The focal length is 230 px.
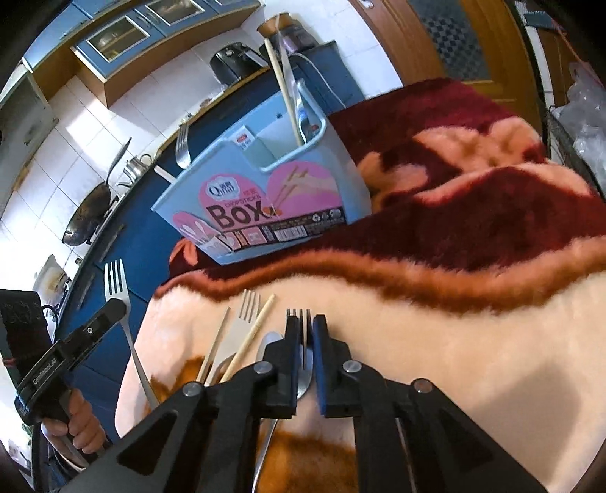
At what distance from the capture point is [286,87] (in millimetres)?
137

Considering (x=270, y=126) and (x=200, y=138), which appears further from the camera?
(x=200, y=138)

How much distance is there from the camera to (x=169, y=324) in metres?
0.255

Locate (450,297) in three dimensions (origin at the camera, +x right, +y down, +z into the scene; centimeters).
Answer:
(7.1, 1.6, 9.6)

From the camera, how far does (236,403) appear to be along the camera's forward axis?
0.198ft

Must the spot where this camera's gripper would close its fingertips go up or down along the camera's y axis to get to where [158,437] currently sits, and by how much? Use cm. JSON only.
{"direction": "down", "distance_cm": 1.7}

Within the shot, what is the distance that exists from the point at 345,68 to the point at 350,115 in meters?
1.186

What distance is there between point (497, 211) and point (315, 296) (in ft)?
0.417

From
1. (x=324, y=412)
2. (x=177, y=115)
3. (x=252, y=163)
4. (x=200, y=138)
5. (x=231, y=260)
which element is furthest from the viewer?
(x=177, y=115)

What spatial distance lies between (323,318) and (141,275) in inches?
30.24

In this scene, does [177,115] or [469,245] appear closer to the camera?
[469,245]

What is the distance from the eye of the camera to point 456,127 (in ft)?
0.512

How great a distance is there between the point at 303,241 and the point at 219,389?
0.468 feet

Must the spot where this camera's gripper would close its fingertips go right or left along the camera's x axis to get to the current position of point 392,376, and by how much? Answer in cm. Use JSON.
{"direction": "right", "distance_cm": 4.0}

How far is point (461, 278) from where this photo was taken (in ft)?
0.317

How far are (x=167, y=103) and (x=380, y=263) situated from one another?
1.423 meters

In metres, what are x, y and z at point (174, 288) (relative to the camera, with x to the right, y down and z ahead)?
(-0.189, 0.035, 0.301)

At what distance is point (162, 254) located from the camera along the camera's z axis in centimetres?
68.5

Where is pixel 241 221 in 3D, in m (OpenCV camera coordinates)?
(-0.052, -0.035, 0.188)

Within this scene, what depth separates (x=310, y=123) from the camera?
14.3 centimetres

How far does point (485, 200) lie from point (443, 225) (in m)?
0.035

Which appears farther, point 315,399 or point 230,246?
point 230,246

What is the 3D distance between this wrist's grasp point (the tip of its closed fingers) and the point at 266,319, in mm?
42

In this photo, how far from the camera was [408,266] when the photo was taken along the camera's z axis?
12.1 cm

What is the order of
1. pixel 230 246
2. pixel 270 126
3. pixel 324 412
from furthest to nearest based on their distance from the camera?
1. pixel 230 246
2. pixel 270 126
3. pixel 324 412

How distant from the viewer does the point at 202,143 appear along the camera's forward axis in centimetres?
68.0

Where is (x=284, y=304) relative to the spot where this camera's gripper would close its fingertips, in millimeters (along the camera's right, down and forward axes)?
(-14, -8, 30)
